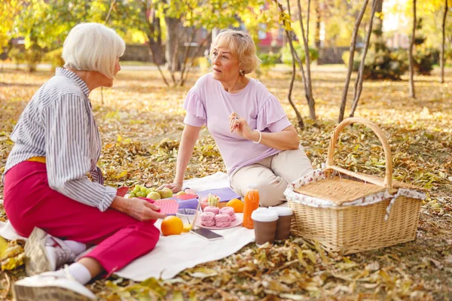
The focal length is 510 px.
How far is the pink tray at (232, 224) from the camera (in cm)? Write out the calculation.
Edges: (196, 222), (242, 221)
Physical size across the view ≈ 32.3 cm
Apparent size = √((242 − 196)² + (222 − 221)²) = 46 px
Distance = focal length × physical size ÷ apparent size = 510 × 32.3 ÷ 46 = 358.1 cm
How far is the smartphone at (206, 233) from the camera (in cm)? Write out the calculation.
Edges: (190, 230), (223, 237)
Physical size across the view ≈ 21.7 cm
Apparent size = √((223 − 190)² + (237 − 230)²) = 34 px
Distance = focal length × physical size ÷ apparent size = 510 × 21.7 ÷ 34 = 325.5 cm
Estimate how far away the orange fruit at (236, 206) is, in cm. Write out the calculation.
Edges: (226, 205), (243, 205)
Physical size across the view ≈ 13.5 cm
Apparent size = 243 − 226 = 17 px
Distance = focal length × physical size ÷ apparent size = 510 × 13.5 ÷ 17 = 405.0 cm
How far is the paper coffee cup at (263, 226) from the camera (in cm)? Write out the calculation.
Edges: (263, 207), (263, 244)
Physical size across the view ≈ 22.6 cm
Apparent size = 244 − 207 = 37 px
Distance = focal length × physical size ÷ apparent size = 510 × 22.6 ÷ 37 = 311.5 cm
